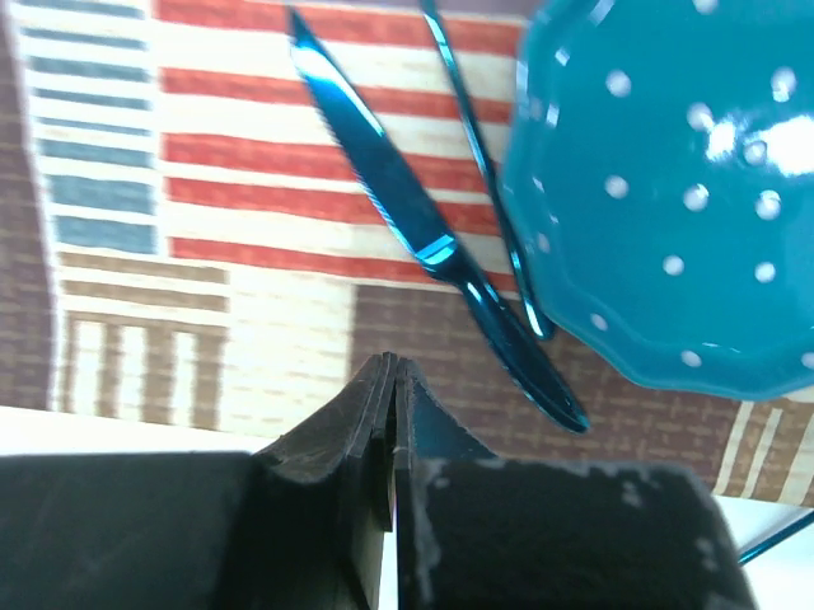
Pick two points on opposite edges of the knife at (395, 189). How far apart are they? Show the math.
Real span ≈ 20.3 cm
Endpoints: (291, 45), (567, 428)
Span in pixels = √((567 - 291)² + (428 - 45)²) = 472 px
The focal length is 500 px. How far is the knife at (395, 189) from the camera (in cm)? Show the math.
Distance = focal length × real span / span in pixels = 500 × 20.3 / 472 = 21.5 cm
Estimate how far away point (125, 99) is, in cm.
19.7
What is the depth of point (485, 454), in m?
0.081
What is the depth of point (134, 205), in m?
0.213
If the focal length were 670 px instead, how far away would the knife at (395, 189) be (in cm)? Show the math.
Distance = focal length × real span / span in pixels = 670 × 20.3 / 472 = 28.8 cm
